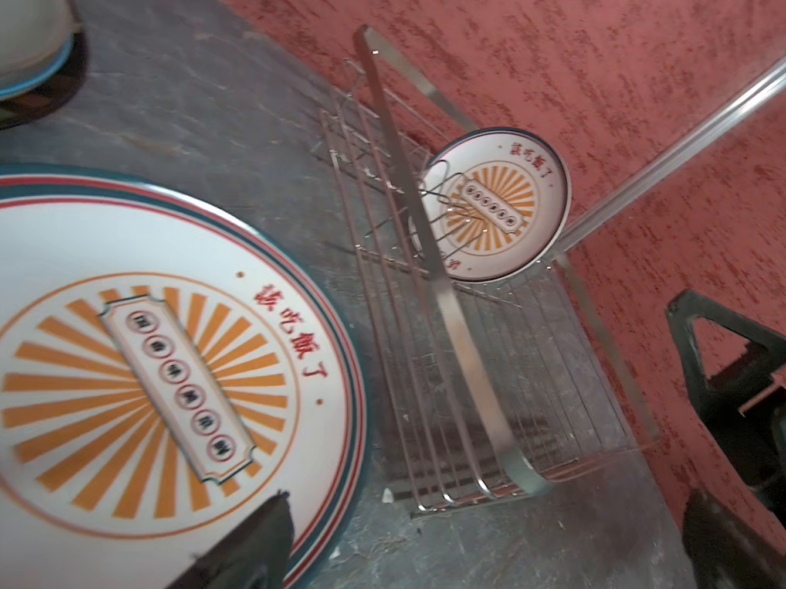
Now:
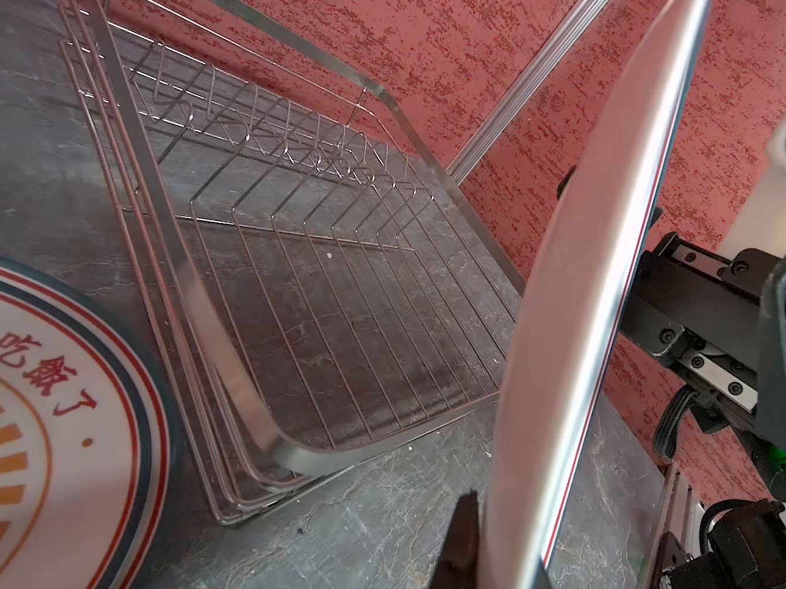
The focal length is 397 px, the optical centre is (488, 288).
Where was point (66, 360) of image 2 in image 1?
[314, 337]
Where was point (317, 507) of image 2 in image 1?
[432, 515]
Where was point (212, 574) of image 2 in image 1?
[361, 540]
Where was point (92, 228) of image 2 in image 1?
[317, 242]
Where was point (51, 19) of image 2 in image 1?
[310, 85]
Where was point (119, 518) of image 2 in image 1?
[332, 466]
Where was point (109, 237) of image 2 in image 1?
[325, 250]
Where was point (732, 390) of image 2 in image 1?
moved
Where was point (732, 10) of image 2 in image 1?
out of view
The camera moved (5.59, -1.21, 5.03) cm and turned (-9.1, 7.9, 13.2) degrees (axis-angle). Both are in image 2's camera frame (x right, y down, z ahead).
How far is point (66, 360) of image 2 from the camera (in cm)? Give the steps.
In image 1: (314, 337)
Lens distortion: small
Corrected for the turn = (314, 337) rotated by (9.1, -7.9, -13.2) degrees = (258, 322)
Shift in x = 258 - 66 = 192 px
Pixels from centre = 258 - 488 = -230 px
Depth = (focal length * move right - pixels from centre * move ahead) / shift = (397 * 5.59 - (-230) * 5.03) / 192 = (2219.23 - (-1156.9)) / 192 = 3376.13 / 192 = 17.6 cm
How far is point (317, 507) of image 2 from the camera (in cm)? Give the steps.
In image 1: (432, 515)
Lens distortion: small, but non-square pixels can throw off triangulation
Depth ≈ 24.3 cm
